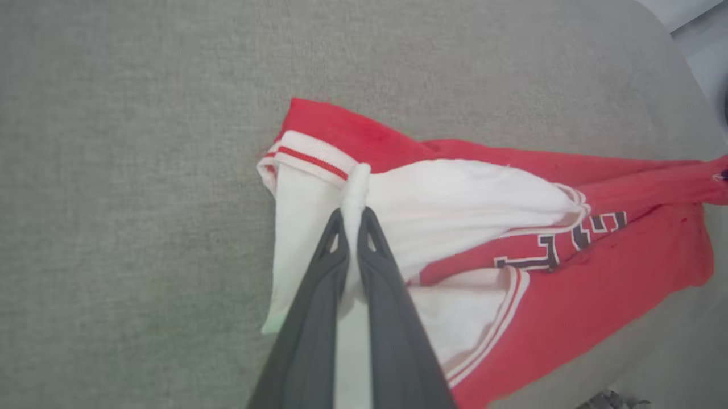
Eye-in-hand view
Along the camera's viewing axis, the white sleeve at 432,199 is 6.3 inches out.
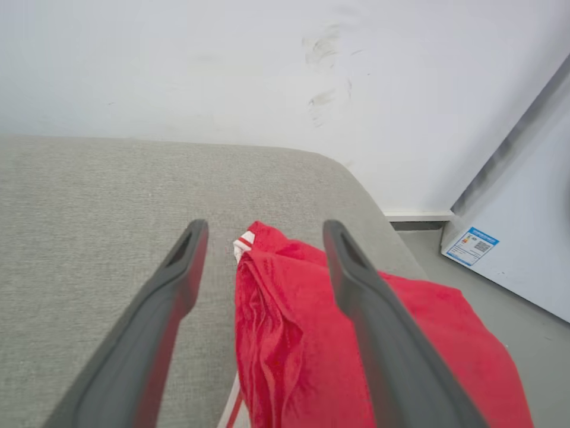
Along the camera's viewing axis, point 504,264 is 31.3 inches out.
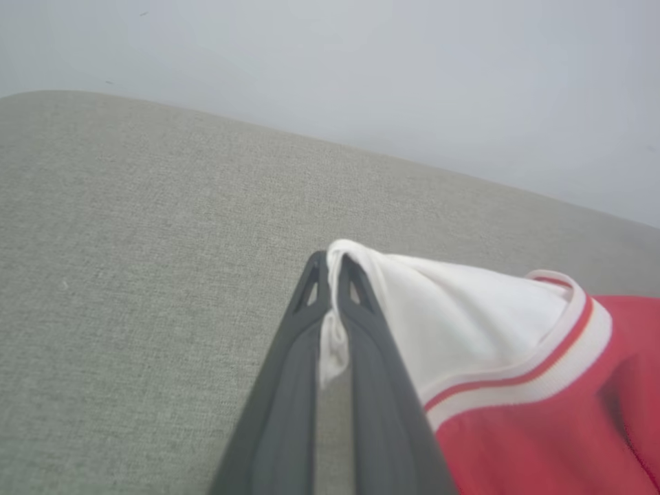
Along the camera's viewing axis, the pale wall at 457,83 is 19.5 inches out.
